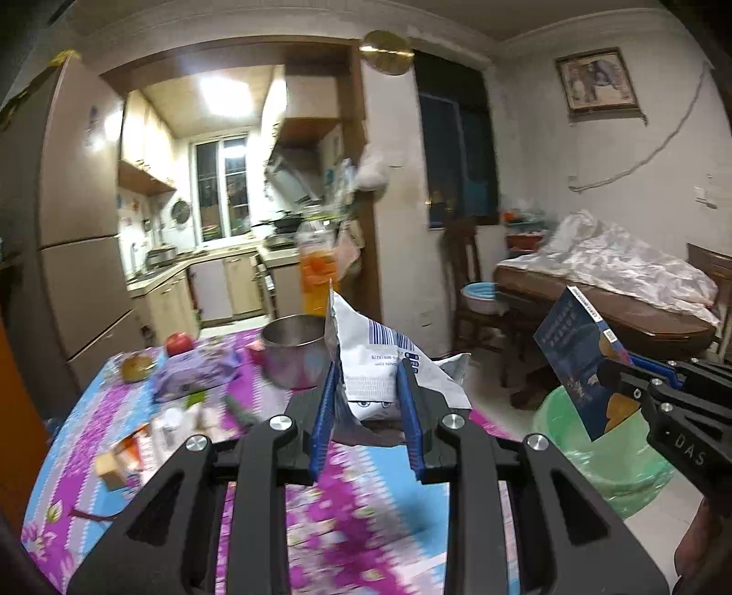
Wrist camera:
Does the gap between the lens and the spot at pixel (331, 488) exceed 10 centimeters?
Yep
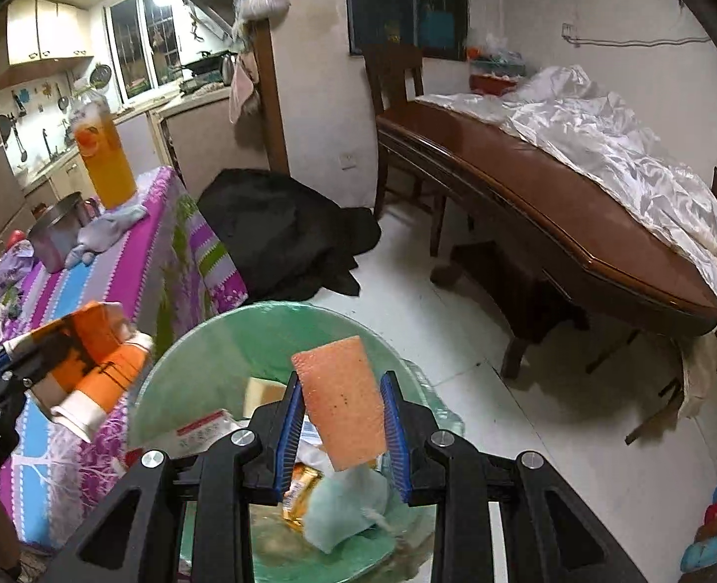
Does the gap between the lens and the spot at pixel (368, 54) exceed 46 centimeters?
Yep
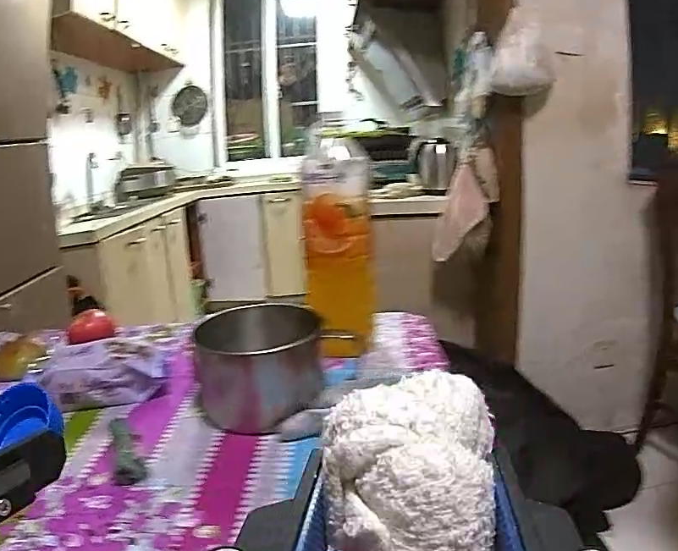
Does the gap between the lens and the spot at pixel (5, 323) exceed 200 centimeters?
Nope
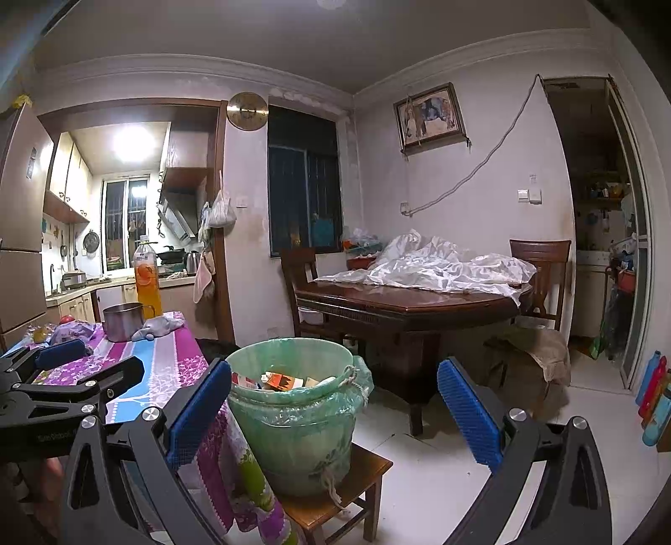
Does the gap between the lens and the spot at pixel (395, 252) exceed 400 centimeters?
Nope
